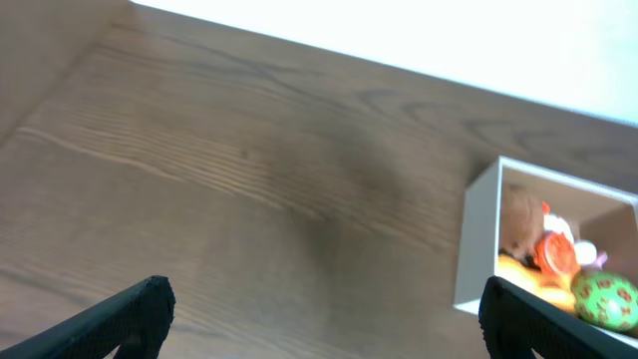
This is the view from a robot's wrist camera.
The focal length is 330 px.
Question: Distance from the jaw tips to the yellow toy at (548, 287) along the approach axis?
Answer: 21.8 centimeters forward.

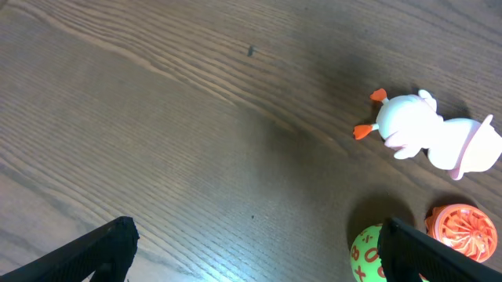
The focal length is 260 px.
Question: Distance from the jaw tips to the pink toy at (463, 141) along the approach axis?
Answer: 13.4 centimeters forward.

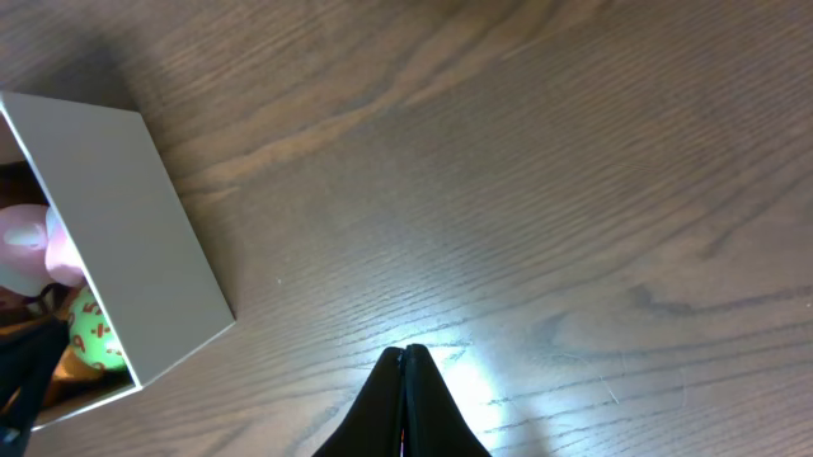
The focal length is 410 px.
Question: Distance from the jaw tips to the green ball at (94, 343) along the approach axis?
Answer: 13.9 centimeters forward.

